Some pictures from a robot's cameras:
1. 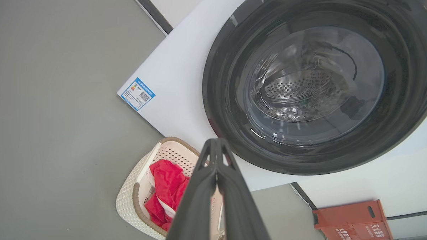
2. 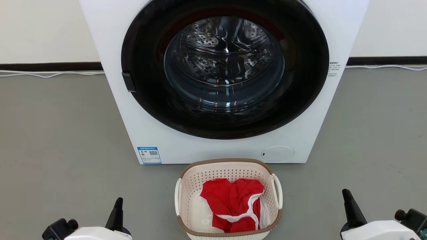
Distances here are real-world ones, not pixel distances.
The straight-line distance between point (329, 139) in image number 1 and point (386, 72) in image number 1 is 20 centimetres.
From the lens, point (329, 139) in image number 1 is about 45 centimetres away.
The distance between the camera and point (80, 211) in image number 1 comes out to 39 centimetres.
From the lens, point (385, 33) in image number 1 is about 28 centimetres away.
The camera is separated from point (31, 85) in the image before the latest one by 41 centimetres.
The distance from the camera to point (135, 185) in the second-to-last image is 37 centimetres.
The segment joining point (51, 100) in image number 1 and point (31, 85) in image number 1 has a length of 5 centimetres.
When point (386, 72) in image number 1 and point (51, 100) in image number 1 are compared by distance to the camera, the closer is point (386, 72) in image number 1.
